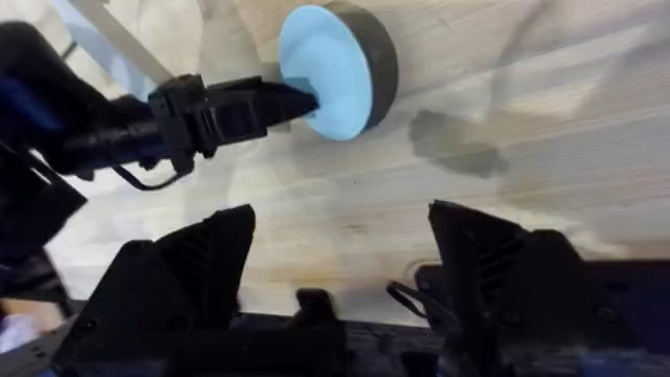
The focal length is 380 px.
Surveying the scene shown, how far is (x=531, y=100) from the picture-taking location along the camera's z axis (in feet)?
0.88

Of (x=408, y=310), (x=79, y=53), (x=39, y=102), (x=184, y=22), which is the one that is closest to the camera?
(x=39, y=102)

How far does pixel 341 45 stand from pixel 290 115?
72 millimetres

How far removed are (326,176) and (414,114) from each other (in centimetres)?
11.4

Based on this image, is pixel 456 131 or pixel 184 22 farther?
pixel 184 22

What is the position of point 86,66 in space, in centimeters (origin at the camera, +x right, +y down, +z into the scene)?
(-36.5, -16.8, 55.1)

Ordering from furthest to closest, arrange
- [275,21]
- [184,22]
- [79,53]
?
[79,53]
[184,22]
[275,21]

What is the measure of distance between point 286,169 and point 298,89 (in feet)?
0.31

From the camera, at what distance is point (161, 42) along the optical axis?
1.475 ft

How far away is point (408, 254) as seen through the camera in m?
0.36

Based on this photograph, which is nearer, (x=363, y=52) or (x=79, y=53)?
(x=363, y=52)

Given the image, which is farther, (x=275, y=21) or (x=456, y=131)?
(x=275, y=21)

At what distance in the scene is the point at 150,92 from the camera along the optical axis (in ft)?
0.99

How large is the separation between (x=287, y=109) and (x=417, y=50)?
0.12 metres

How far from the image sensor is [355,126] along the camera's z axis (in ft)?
1.07

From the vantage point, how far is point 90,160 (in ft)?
1.05

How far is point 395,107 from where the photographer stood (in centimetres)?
32.4

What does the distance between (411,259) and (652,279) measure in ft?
0.58

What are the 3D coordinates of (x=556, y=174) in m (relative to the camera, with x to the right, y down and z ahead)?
(0.156, -0.006, 0.276)

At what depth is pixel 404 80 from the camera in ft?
1.03

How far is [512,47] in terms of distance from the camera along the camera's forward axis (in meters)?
0.27

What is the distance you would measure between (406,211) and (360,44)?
0.15 metres

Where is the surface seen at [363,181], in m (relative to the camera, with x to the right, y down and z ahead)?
(0.023, -0.001, 0.365)
